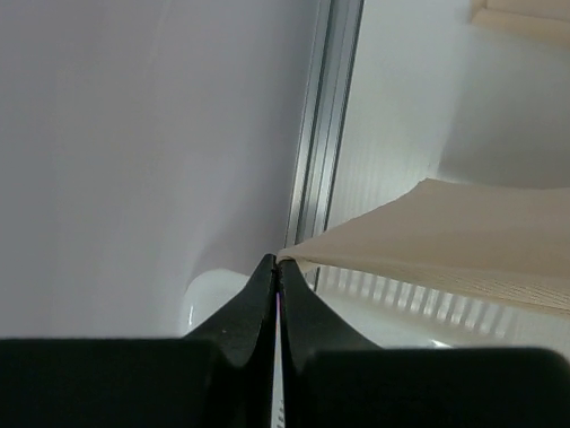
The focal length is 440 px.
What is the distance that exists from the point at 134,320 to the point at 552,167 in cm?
29.6

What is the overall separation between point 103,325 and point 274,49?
24.6 cm

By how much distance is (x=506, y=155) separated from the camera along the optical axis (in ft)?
1.01

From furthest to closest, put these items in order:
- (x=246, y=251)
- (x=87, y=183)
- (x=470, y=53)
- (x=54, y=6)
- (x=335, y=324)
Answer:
1. (x=246, y=251)
2. (x=470, y=53)
3. (x=87, y=183)
4. (x=54, y=6)
5. (x=335, y=324)

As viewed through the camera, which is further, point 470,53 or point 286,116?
point 286,116

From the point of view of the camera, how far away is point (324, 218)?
0.40 m

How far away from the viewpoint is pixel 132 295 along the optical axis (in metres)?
0.29

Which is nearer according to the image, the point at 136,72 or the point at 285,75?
the point at 136,72

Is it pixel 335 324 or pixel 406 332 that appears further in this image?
pixel 406 332

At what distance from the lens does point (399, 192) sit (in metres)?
0.35

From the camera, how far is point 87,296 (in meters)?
0.25

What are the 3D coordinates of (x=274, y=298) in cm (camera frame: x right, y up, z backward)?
(-0.2, -2.0, -10.6)

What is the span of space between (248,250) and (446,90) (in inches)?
8.24

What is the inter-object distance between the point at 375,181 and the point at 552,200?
0.13 metres

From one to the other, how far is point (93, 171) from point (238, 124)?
0.443 feet

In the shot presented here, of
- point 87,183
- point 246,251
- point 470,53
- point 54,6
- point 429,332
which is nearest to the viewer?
point 54,6

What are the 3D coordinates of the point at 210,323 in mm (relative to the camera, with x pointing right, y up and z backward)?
(-15, -22, -88)

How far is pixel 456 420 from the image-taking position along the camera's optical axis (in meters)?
0.03

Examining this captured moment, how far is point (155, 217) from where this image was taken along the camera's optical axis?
0.941 feet

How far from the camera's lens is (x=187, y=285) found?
0.34 metres

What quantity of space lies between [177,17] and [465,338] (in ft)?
1.00

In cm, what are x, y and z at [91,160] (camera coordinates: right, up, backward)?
(-10.3, 2.8, -23.3)

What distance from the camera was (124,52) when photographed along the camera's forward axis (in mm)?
234
